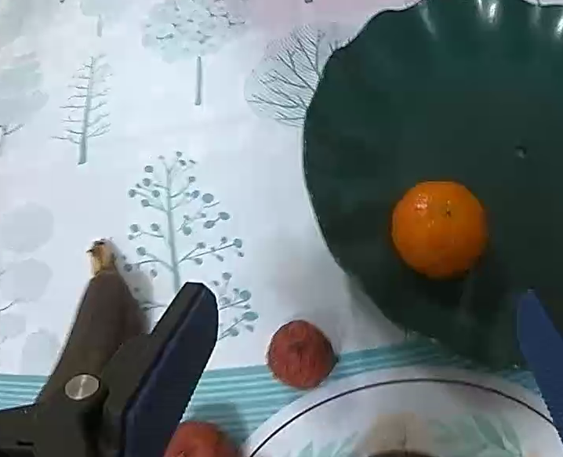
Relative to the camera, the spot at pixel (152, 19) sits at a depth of 33.3 cm.
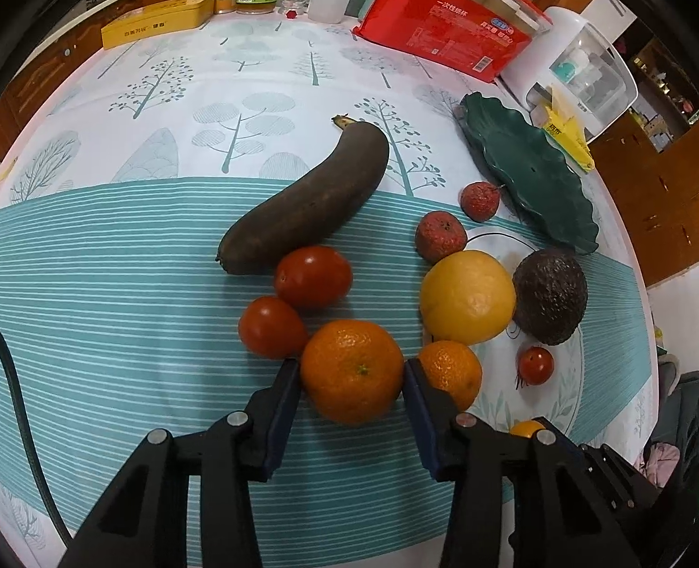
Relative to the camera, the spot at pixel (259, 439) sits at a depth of 6.7 cm.
